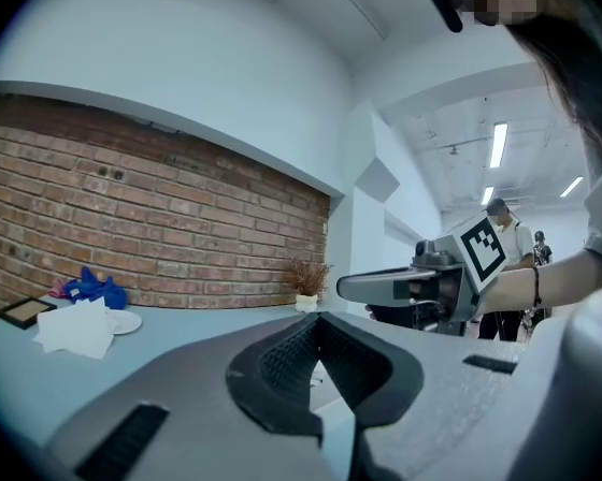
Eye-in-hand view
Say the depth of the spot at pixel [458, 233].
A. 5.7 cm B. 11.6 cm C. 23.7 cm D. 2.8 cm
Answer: B
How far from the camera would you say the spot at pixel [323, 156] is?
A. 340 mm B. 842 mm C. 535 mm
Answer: B
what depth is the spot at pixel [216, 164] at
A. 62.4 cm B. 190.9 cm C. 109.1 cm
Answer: A
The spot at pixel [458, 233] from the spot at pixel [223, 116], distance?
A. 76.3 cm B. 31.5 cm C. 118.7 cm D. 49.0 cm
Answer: A
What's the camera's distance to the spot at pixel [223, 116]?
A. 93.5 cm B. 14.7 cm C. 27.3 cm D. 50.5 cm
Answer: D
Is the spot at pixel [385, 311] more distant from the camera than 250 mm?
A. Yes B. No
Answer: B
